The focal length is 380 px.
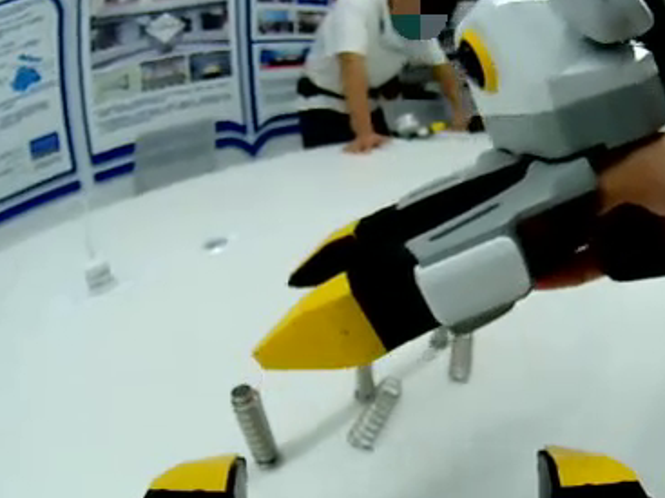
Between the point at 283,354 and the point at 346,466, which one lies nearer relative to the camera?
the point at 283,354

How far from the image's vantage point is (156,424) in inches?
9.07

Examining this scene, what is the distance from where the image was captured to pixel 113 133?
1.795 meters

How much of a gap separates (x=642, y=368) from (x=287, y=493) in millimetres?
265

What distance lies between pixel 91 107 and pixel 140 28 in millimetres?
502

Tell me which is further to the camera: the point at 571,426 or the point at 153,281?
the point at 153,281

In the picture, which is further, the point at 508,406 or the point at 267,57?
the point at 267,57

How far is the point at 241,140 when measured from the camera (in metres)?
2.304

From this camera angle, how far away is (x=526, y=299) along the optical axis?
0.321 metres

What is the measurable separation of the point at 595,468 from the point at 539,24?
13.8cm

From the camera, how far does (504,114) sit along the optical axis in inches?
5.24

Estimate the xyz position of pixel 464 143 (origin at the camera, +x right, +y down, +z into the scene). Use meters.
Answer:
(0.432, -0.358, 1.197)

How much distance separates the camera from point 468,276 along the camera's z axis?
0.111 m

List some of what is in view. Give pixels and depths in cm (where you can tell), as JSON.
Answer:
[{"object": "leaning spring", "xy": [375, 411], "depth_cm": 22.0}, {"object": "upright spring", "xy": [256, 424], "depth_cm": 18.1}, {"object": "short pin", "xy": [459, 357], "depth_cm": 25.2}, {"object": "table", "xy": [339, 220]}]

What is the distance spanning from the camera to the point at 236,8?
77.46 inches

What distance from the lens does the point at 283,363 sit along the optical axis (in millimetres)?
130

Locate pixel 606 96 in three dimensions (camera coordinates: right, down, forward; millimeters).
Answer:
(85, -51, 93)

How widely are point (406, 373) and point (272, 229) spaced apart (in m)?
0.357
